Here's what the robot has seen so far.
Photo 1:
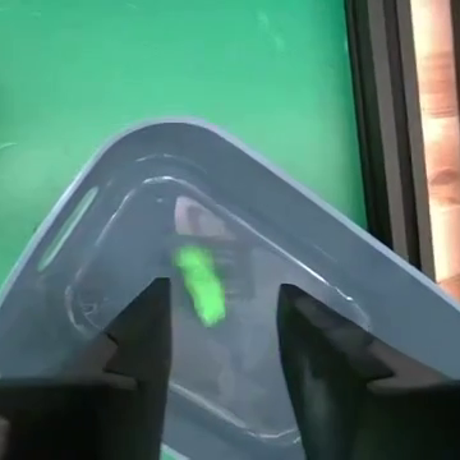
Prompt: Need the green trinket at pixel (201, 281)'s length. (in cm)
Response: Approx. 4 cm

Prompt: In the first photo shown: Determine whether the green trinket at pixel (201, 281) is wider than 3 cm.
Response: Nope

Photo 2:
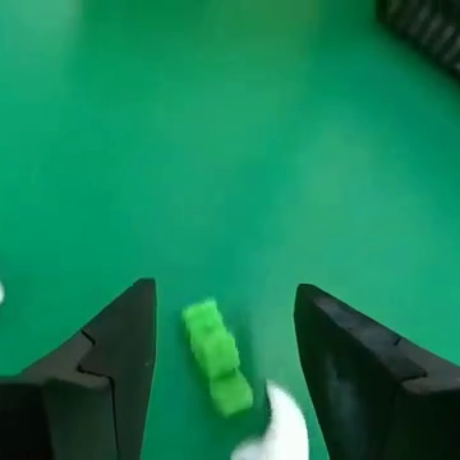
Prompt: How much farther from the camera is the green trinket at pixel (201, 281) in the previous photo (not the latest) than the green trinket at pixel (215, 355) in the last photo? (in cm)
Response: 5 cm

